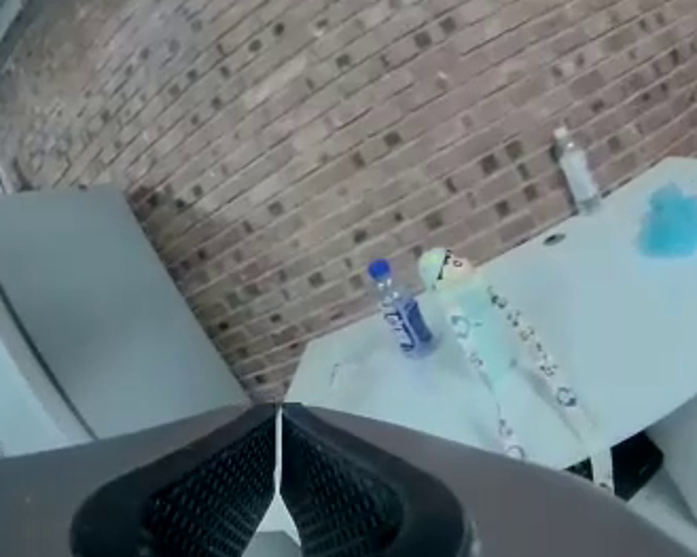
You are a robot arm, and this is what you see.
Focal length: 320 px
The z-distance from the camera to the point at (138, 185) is 86 centimetres.
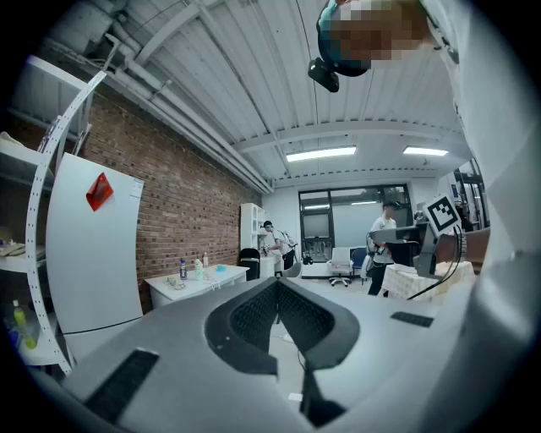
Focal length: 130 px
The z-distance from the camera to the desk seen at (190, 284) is 100 centimetres.
